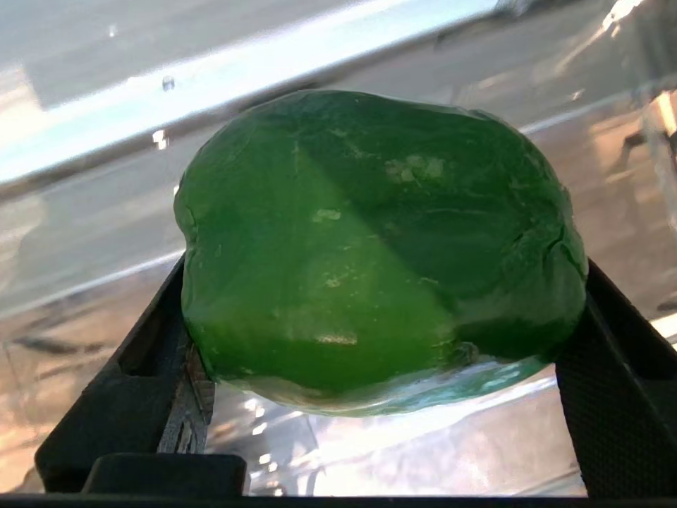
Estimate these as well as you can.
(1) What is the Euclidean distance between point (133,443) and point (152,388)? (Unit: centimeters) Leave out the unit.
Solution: 1.0
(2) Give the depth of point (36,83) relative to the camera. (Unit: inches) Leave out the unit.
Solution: 7.3
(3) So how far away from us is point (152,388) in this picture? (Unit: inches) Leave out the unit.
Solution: 3.0
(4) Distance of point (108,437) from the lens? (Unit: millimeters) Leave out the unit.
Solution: 68
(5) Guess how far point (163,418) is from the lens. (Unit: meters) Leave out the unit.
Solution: 0.072
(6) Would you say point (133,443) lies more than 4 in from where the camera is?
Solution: nope
